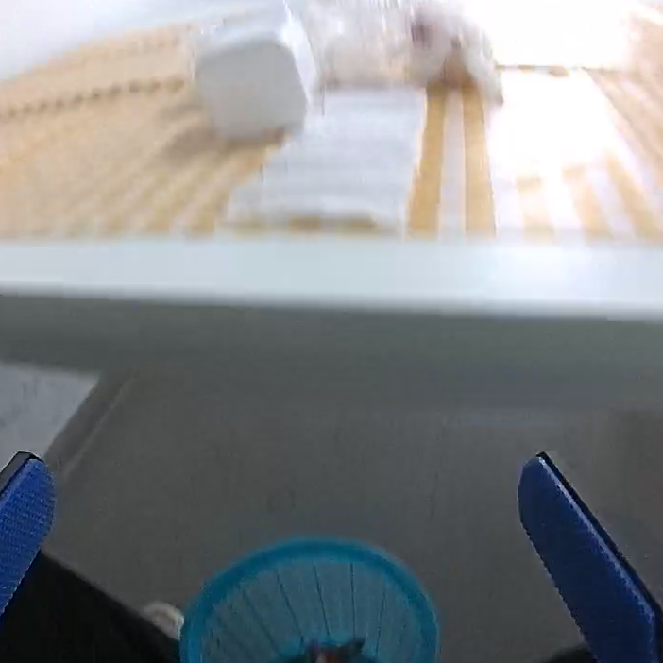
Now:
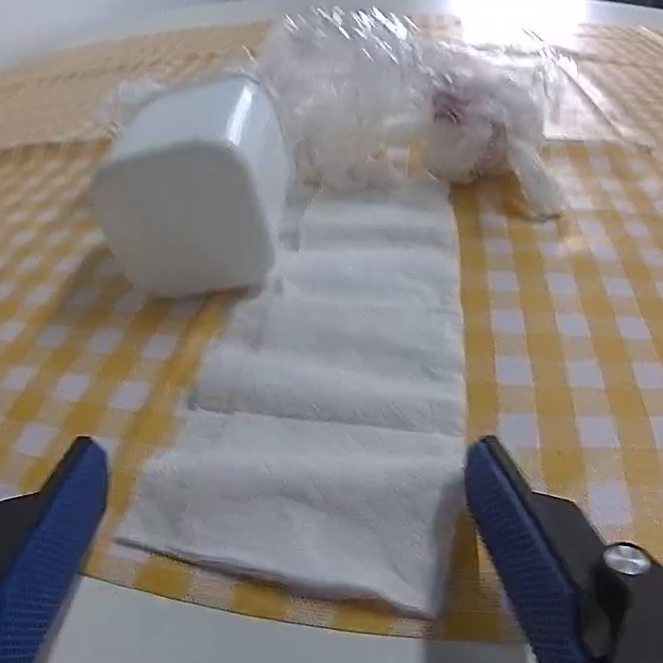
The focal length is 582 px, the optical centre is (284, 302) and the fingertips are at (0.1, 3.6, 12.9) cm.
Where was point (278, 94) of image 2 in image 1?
[307, 27]
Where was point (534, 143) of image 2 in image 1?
[483, 53]
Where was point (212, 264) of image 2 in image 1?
[270, 113]
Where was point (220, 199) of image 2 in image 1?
[277, 74]
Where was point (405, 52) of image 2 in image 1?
out of view
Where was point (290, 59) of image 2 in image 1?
[314, 6]
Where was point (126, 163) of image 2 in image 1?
[216, 56]
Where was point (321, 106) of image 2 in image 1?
[336, 34]
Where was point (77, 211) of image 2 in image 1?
[165, 116]
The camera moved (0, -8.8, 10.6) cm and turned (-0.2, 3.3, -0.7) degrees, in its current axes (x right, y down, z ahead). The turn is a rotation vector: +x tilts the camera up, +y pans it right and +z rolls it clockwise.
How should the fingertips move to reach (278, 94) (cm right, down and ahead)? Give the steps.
Same point in image 1: (307, 27)
Lens distortion: too large to triangulate
Depth by eye ≈ 23.5 cm
Right of the camera ≈ -0.3 cm
Down from the camera ≈ -8.8 cm
Offset = (right, down, depth) - fingertips = (-0.3, -8.8, 23.5) - (0.1, 3.6, 12.9) = (-0.4, -12.4, 10.6) cm
If I closed now, would that point be between the fingertips? no
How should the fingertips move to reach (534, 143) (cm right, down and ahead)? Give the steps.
Same point in image 1: (483, 53)
Lens distortion: too large to triangulate
Depth by eye ≈ 23.0 cm
Right of the camera ≈ 10.9 cm
Down from the camera ≈ -6.9 cm
Offset = (right, down, depth) - fingertips = (10.9, -6.9, 23.0) - (0.1, 3.6, 12.9) = (10.8, -10.5, 10.1) cm
If I closed now, would that point be between the fingertips? no
